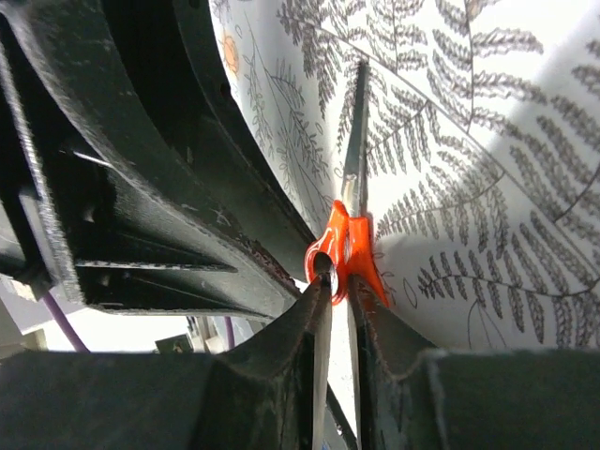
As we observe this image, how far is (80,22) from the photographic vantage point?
0.317 ft

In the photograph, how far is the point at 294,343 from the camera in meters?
0.083

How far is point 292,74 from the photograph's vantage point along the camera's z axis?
0.473ft

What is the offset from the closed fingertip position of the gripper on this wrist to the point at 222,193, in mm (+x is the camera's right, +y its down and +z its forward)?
(-42, -31, 2)

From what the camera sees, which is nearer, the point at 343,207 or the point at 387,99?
the point at 387,99

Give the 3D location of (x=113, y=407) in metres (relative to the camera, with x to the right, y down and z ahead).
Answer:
(-0.014, 0.014, 0.032)

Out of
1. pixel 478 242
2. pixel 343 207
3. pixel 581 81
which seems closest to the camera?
pixel 581 81

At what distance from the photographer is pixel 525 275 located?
0.077 metres

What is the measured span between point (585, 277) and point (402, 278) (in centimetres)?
5.9

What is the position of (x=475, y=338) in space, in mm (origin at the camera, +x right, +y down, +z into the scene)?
(44, 29, 98)

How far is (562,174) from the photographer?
0.208 feet

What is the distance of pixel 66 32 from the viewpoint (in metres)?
0.094

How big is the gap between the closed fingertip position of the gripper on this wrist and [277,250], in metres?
0.027

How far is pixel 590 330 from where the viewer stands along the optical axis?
0.067m

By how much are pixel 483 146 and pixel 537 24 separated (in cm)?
2.4

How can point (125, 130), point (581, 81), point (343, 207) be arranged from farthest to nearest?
1. point (343, 207)
2. point (125, 130)
3. point (581, 81)

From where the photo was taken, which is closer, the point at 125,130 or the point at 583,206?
the point at 583,206

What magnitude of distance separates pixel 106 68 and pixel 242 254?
0.206 feet

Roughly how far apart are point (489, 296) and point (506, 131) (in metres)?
0.038

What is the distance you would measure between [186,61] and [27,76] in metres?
0.043

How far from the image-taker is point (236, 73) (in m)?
0.198

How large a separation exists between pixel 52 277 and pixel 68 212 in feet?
0.105

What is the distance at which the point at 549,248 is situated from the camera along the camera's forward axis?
2.76 inches

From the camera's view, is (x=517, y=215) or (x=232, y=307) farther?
(x=232, y=307)

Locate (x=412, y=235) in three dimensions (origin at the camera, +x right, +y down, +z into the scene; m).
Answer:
(0.031, 0.003, 0.109)

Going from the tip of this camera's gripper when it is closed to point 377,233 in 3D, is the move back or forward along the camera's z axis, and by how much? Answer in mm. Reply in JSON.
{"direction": "back", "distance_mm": 23}

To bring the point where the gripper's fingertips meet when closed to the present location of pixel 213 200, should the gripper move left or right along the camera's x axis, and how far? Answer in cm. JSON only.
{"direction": "left", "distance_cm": 4.1}
